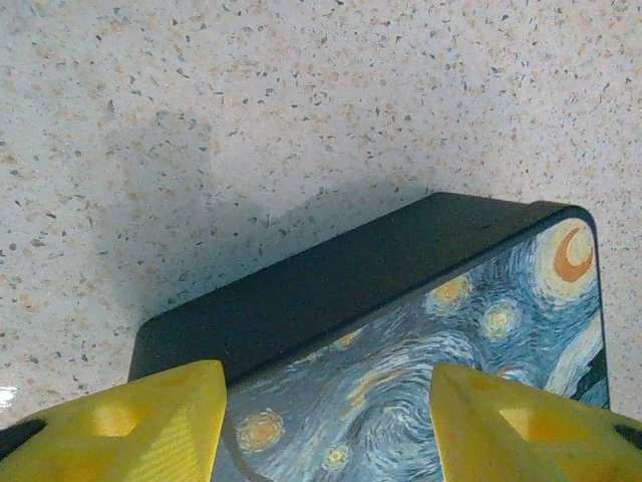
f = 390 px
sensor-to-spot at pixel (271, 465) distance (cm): 11
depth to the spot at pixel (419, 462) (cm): 13
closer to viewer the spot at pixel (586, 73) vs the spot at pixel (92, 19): spot at pixel (92, 19)
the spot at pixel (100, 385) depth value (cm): 16
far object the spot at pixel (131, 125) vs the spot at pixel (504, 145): spot at pixel (504, 145)
